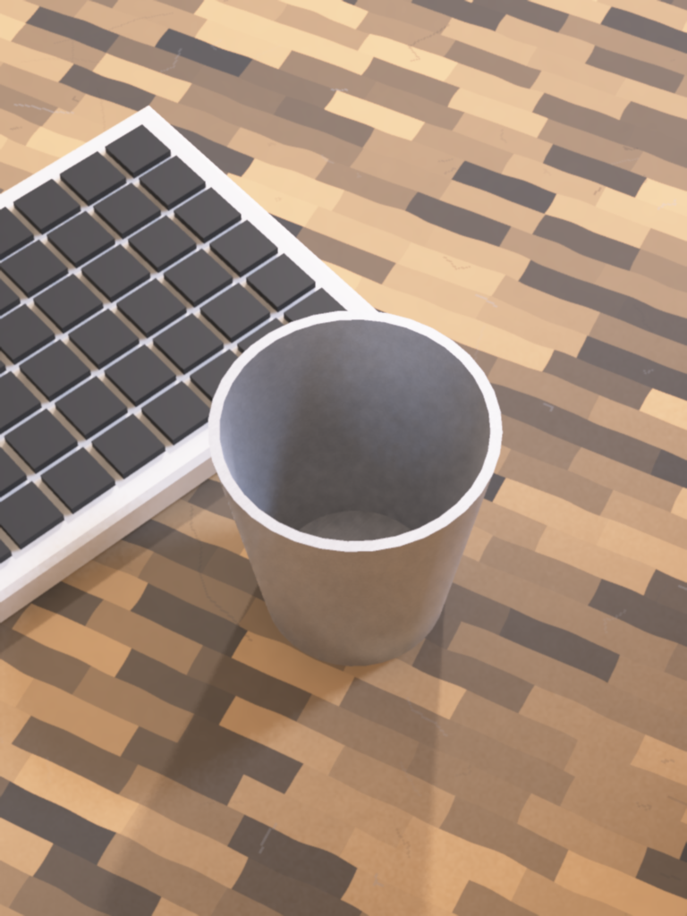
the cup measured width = 7.4 cm
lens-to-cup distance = 57.7 cm
